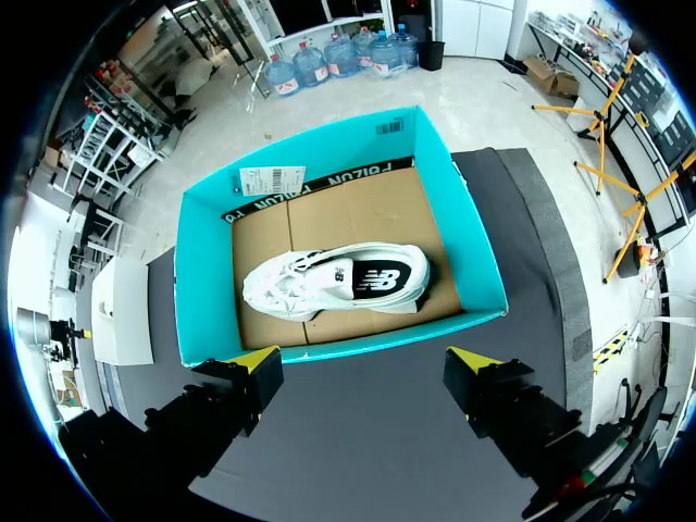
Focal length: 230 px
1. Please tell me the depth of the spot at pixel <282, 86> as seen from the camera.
152.3cm
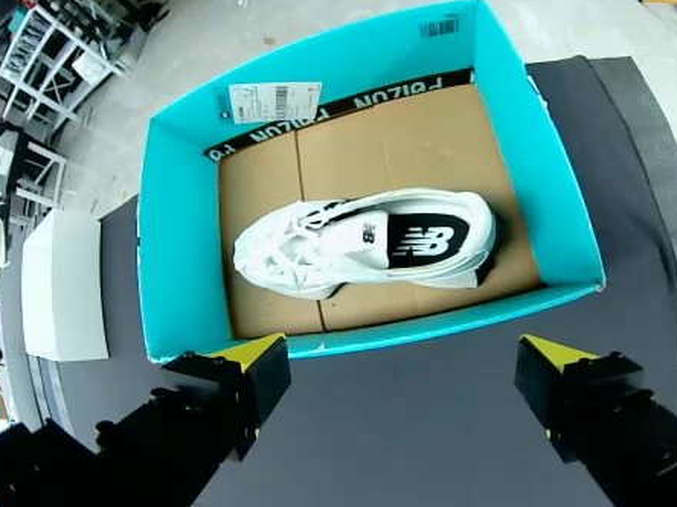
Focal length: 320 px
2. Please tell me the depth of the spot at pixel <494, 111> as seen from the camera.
30.1cm
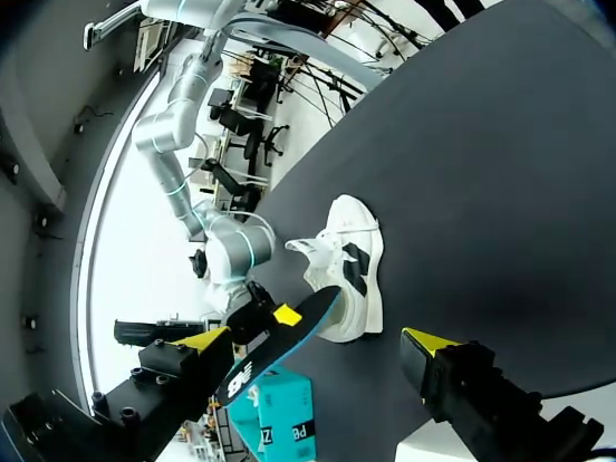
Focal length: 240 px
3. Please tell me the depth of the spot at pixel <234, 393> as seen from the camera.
24.5cm
